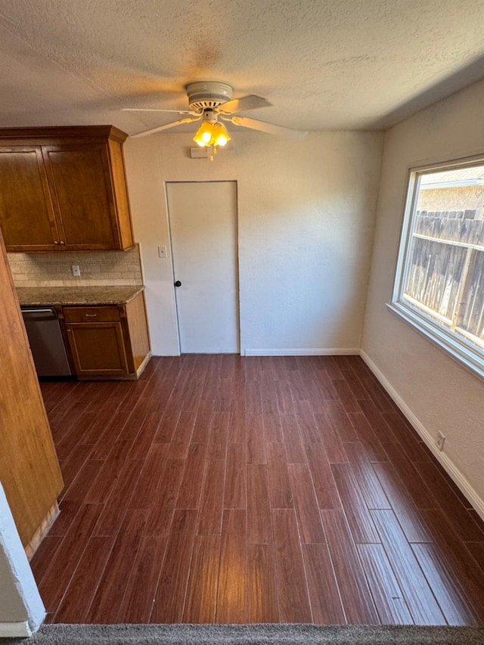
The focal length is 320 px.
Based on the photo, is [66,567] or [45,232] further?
[45,232]

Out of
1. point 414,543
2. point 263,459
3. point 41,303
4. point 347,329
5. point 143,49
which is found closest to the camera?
point 143,49

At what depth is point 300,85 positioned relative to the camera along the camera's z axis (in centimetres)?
195

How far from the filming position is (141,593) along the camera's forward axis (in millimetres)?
1536

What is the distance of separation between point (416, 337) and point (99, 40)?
8.99 ft

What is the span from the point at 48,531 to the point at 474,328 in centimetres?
288

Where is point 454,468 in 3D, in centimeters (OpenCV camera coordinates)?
(140, 96, 212)

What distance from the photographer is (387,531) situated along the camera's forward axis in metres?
1.81

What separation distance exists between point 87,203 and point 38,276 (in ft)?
3.72

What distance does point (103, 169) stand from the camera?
3.01 m

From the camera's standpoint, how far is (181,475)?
2225mm

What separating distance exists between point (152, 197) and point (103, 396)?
2126 millimetres

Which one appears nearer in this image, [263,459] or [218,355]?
[263,459]

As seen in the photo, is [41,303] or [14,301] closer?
[14,301]

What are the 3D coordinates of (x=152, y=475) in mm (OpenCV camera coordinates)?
(-622, 1060, 2230)

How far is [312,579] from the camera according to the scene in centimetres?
158

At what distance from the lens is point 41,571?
1.64 metres

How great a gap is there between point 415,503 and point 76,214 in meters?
3.63

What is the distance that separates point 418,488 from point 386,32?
2461mm

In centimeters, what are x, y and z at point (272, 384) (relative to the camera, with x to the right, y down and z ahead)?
(32, 65, 336)

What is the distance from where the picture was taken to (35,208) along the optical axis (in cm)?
311

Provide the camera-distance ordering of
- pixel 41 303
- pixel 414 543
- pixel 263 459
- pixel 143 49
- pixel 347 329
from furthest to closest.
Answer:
pixel 347 329, pixel 41 303, pixel 263 459, pixel 414 543, pixel 143 49

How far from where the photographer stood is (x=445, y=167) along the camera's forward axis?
7.50 ft
